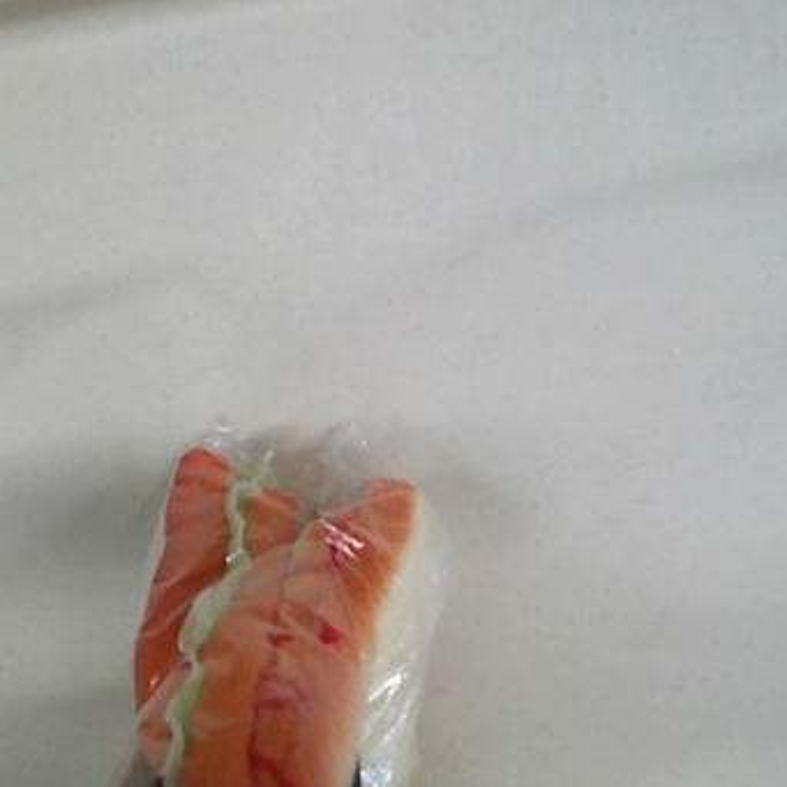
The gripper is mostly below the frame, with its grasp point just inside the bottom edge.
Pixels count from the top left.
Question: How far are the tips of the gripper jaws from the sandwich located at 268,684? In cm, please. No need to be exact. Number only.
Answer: 3

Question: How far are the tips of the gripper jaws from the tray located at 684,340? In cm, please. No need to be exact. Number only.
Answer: 14

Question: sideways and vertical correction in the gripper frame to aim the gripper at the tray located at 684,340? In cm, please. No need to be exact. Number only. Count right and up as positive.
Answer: 10, 8

